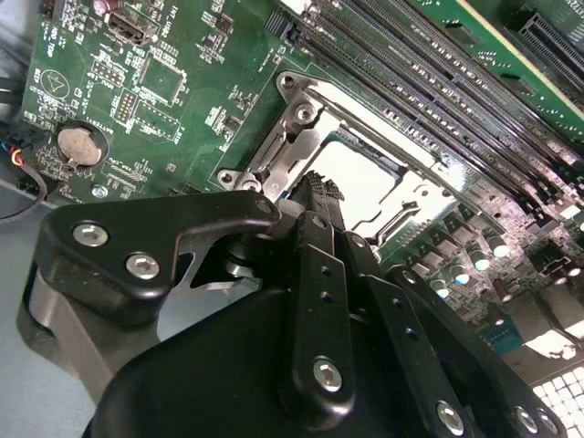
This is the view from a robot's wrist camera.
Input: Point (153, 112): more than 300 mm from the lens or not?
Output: no
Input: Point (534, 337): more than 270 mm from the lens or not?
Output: no
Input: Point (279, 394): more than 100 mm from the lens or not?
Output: no
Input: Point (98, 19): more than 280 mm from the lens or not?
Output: no
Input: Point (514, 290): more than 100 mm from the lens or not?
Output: yes
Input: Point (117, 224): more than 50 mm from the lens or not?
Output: yes
